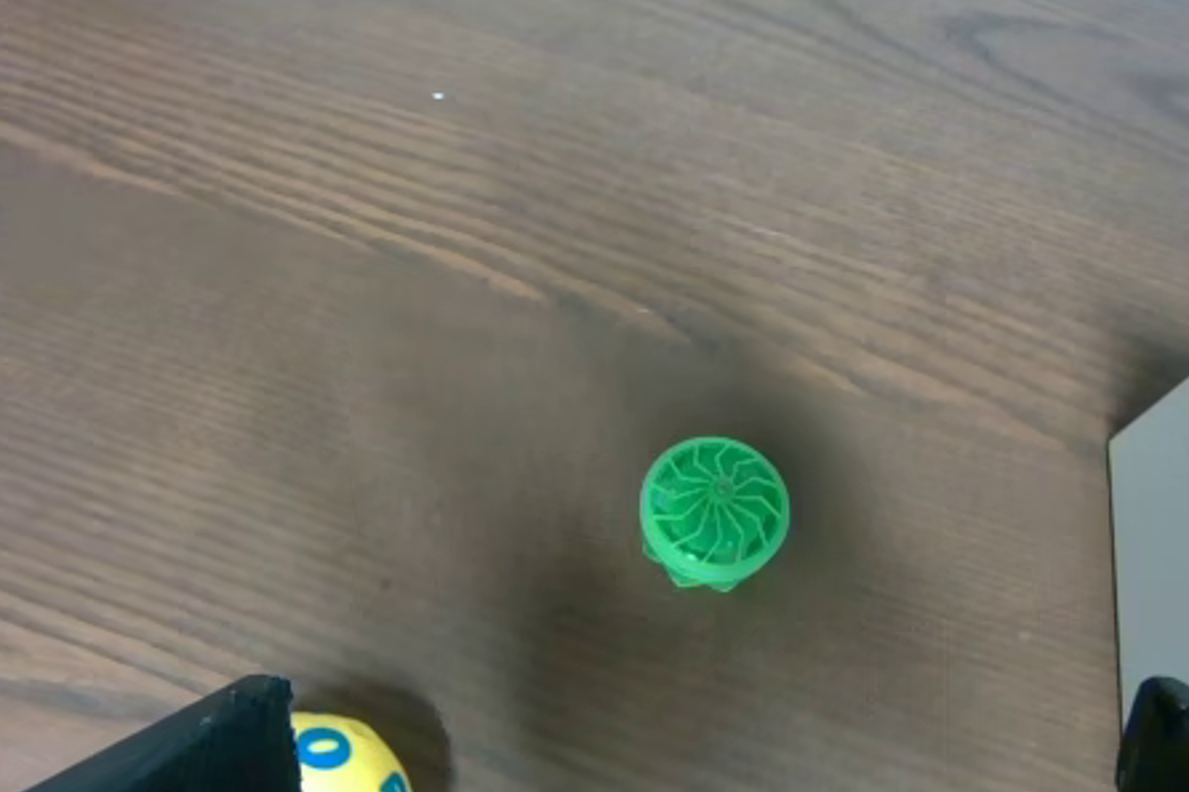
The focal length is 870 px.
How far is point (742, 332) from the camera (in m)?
0.362
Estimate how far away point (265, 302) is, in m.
0.337
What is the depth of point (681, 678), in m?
0.293
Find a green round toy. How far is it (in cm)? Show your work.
Pixel: (713, 516)
Edge pixels: (715, 436), (715, 590)
Apparent span = 590 − 436 = 154 px
Physical span ≈ 5.4 cm
Depth = focal length × physical span / apparent span = 870 × 5.4 / 154 = 30.5 cm
